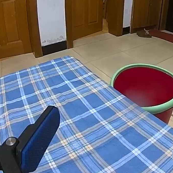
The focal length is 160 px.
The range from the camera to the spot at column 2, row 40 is 1802 millimeters.
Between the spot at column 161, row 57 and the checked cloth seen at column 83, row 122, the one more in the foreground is the checked cloth seen at column 83, row 122.
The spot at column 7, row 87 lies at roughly 489 millimeters from the camera.
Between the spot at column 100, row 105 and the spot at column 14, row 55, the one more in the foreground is the spot at column 100, row 105.
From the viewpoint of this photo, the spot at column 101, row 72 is 1554 millimeters away.
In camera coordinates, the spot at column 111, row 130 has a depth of 334 millimeters.
